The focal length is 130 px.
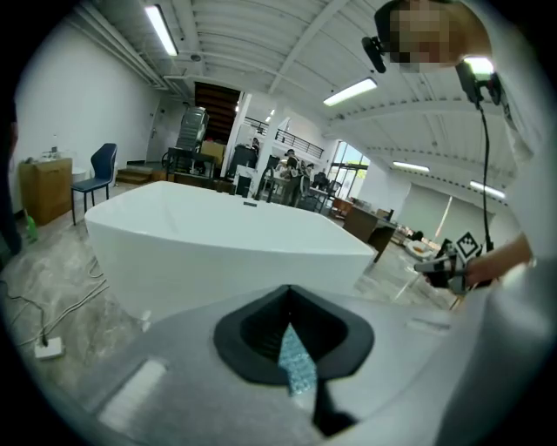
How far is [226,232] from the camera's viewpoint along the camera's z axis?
947mm

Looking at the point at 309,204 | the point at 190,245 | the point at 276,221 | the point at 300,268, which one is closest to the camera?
the point at 190,245

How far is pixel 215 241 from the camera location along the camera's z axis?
0.38 metres

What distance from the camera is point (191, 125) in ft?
7.53

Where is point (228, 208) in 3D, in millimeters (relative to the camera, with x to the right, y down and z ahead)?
(-396, -95, 921)

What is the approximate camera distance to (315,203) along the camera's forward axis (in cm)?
403.4

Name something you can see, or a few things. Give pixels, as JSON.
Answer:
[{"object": "mat", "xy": [296, 365]}]

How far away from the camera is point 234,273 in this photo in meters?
0.45

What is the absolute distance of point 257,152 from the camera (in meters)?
3.50

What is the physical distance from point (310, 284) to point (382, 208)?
574.7 cm

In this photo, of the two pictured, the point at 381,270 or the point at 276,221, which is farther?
the point at 381,270

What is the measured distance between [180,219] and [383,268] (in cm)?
274.2

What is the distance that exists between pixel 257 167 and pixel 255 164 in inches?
10.01

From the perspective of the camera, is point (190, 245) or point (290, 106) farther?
point (290, 106)

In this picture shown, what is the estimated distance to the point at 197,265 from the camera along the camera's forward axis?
1.258 feet

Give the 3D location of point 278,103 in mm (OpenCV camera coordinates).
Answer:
(-87, -2872, 2547)

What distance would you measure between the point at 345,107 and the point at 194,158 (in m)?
3.43

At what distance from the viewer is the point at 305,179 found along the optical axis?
2.79m
